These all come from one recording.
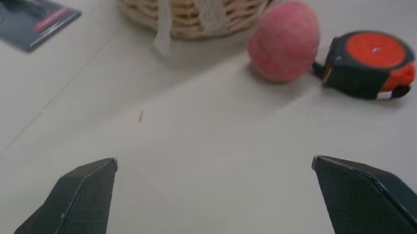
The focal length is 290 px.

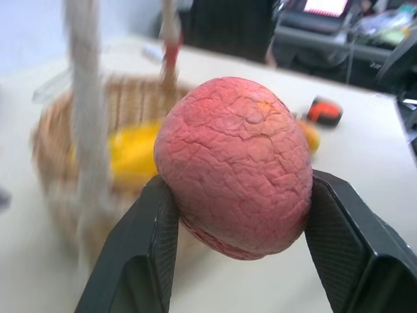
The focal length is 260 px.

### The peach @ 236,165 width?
4.6 cm

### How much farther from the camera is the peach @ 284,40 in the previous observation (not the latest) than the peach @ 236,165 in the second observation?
16.6 cm

